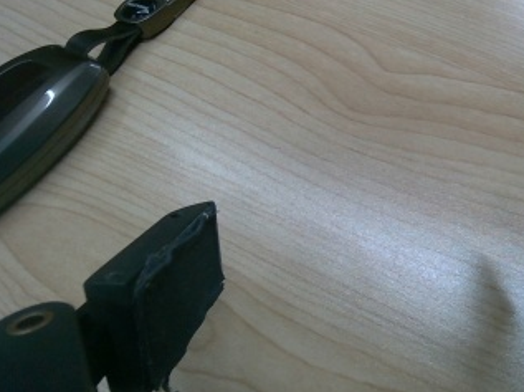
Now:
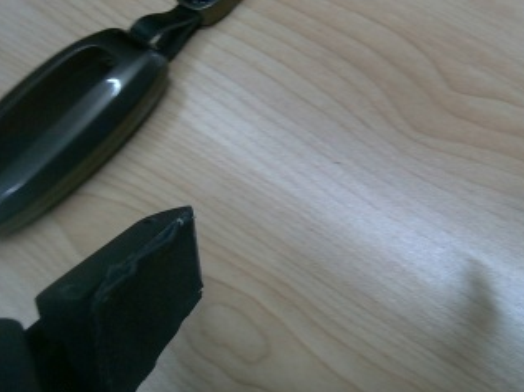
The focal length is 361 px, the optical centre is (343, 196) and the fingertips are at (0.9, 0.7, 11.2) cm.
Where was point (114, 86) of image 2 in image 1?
[50, 96]
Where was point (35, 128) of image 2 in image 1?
out of view
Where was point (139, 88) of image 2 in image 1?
[76, 96]
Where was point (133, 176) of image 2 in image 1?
[75, 182]
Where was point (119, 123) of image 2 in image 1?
[56, 131]
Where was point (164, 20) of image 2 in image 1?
[101, 33]
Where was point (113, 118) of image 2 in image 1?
[48, 126]
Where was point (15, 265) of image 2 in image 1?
out of view
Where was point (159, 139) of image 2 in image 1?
[102, 145]
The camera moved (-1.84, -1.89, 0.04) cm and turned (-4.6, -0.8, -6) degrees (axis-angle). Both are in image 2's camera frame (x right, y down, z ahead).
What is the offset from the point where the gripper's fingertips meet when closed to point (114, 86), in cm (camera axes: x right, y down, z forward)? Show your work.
Same point in image 1: (50, 96)
Lens distortion: small
Without the rotation = (50, 96) rotated by (4.6, 0.8, 6) degrees = (64, 35)
Shift in y = 35 - 86 = -51 px
Pixels from centre = 35 - 196 = -161 px
Depth = (focal length * move down - pixels from centre * move ahead) / shift = (361 * (-1.89) - (-161) * 0.04) / (-51) = (-682.29 - (-6.44)) / (-51) = -675.85 / (-51) = 13.3 cm
Right of the camera = (x - centre x) * depth / focal length = (114 - 343) * 13.3 / 361 = -8.4 cm
Down from the camera = (y - centre y) * depth / focal length = (86 - 196) * 13.3 / 361 = -4.1 cm
From the fingertips = (right, down, depth) - fingertips = (-8.4, -4.1, 13.3) - (0.9, 0.7, 11.2) = (-9.3, -4.8, 2.1) cm
Between the fingers? no
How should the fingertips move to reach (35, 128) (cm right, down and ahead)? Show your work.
Same point in image 1: out of view, so can't triangulate
Depth: about 12.0 cm
Right of the camera: about -10.4 cm
Down from the camera: about -2.3 cm
From the fingertips = (right, down, depth) - fingertips = (-10.4, -2.3, 12.0) - (0.9, 0.7, 11.2) = (-11.3, -3.0, 0.8) cm
Between the fingers? no
